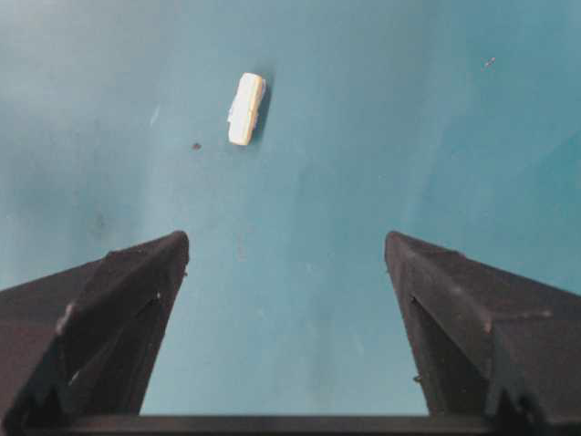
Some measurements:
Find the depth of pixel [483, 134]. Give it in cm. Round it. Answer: 20 cm
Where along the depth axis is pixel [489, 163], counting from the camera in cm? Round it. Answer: 20 cm
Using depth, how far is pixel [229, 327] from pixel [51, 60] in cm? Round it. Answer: 11 cm
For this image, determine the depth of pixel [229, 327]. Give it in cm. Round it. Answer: 21 cm
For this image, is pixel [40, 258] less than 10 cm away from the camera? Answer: No
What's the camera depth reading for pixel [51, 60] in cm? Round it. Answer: 21 cm
